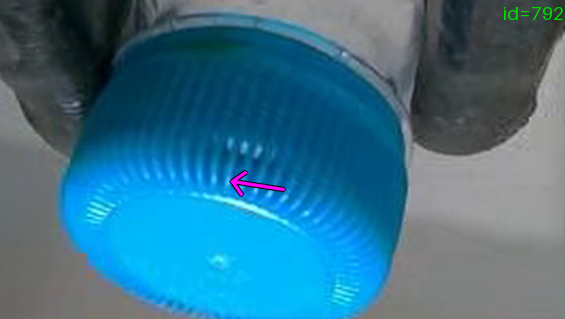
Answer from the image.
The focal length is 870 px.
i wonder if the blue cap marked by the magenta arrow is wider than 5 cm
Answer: No.
